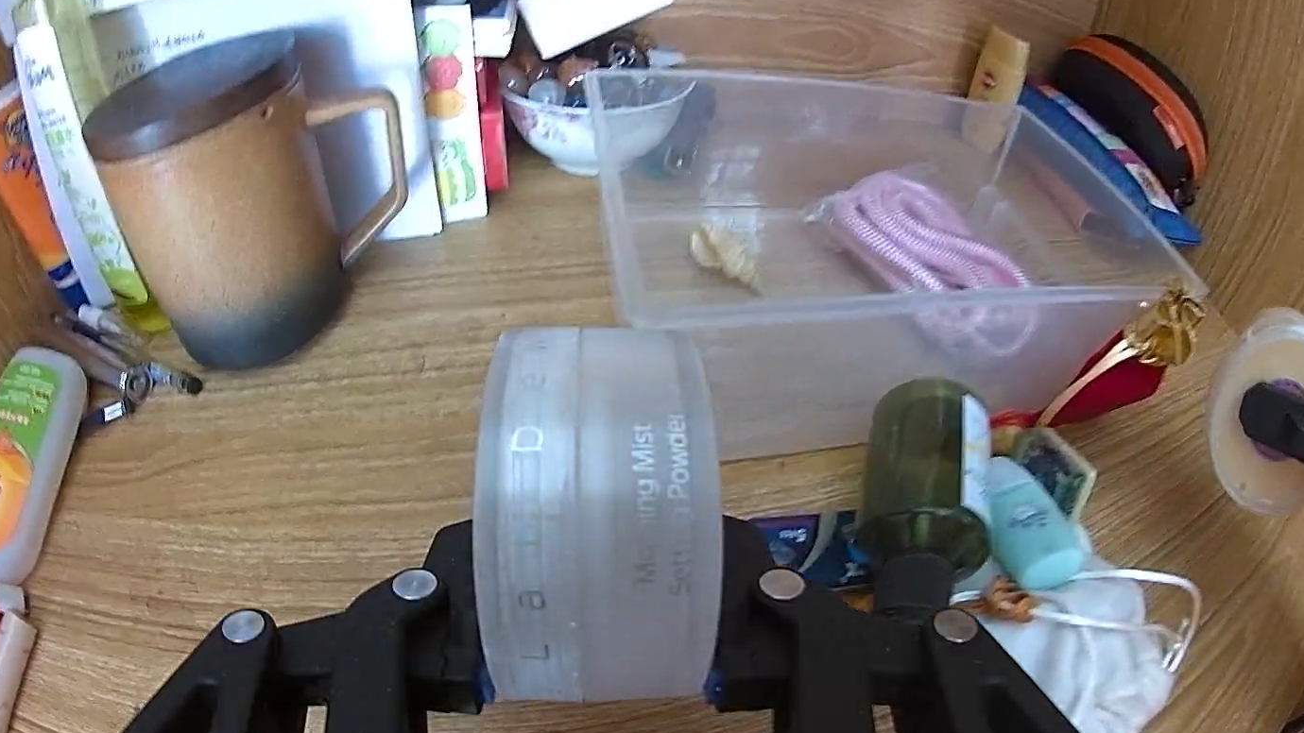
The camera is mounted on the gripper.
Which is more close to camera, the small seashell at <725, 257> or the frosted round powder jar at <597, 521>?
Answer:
It's the frosted round powder jar.
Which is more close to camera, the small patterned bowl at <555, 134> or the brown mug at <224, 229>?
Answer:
It's the brown mug.
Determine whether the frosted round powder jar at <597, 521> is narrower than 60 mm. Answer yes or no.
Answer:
yes
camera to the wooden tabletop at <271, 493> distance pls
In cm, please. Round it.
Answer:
It's 17 cm away.
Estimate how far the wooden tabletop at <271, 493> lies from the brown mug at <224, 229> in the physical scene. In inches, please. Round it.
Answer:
Looks like 4 in.
